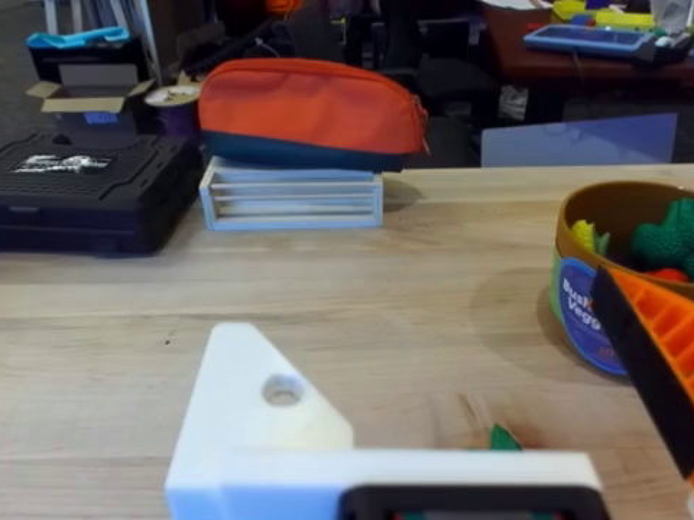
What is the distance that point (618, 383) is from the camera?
1.234ft

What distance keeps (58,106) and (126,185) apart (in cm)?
245.5

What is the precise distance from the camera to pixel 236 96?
0.536 metres

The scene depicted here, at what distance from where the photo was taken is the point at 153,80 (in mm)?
2959

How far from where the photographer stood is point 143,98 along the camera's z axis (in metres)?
2.713

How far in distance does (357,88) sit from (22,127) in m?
2.963

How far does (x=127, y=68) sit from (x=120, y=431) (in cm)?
277.6

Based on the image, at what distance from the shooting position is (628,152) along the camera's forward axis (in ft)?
5.219

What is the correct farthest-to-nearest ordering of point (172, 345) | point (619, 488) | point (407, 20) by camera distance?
point (407, 20)
point (172, 345)
point (619, 488)

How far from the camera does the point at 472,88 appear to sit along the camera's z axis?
2.334 metres

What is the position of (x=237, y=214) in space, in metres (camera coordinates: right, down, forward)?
(-0.115, -0.048, 0.555)

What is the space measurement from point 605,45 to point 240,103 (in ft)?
4.036

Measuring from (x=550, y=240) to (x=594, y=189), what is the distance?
0.120 m

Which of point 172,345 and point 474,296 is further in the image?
point 474,296

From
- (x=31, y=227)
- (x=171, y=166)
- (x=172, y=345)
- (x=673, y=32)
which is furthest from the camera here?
(x=673, y=32)

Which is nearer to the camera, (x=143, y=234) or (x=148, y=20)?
(x=143, y=234)

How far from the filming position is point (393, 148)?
528mm

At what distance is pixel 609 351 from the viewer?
1.194ft

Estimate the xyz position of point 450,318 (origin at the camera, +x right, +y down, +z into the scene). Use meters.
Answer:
(0.086, 0.049, 0.437)

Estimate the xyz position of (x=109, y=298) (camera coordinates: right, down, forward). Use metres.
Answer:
(-0.210, 0.034, 0.465)

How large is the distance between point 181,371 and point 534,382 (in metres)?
0.259

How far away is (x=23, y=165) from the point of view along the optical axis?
543 mm

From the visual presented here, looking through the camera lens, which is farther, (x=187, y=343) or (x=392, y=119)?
(x=392, y=119)
